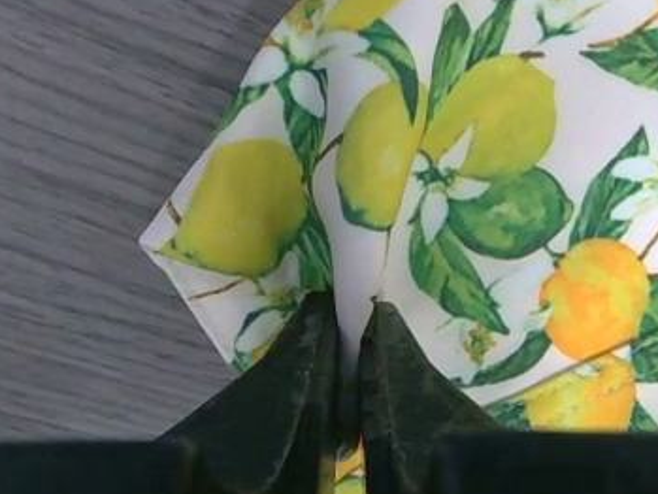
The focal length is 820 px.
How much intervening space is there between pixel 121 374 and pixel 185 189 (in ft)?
0.123

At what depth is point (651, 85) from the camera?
142 millimetres

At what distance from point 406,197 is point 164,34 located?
0.161 feet

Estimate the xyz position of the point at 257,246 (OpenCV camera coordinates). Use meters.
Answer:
(-0.012, 0.000, 0.140)

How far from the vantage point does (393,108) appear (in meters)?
0.133

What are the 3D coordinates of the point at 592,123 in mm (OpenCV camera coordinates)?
(47, -22, 143)

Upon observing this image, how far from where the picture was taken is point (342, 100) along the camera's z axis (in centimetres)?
13.2

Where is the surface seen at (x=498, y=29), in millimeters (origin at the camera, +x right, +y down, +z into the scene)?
(29, -37, 138)

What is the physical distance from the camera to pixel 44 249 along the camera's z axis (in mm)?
141

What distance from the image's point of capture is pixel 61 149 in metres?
0.136

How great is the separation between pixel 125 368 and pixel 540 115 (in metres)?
0.087

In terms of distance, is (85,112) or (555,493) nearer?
(555,493)

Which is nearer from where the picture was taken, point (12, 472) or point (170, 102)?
point (12, 472)

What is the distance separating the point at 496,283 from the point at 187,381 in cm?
6.0

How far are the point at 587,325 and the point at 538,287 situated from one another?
0.013 m

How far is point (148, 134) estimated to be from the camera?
5.39 inches

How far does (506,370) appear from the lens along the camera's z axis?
0.155 metres

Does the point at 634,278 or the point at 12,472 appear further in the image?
the point at 634,278

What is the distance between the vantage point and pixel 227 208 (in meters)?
0.138

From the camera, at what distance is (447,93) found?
0.459 feet
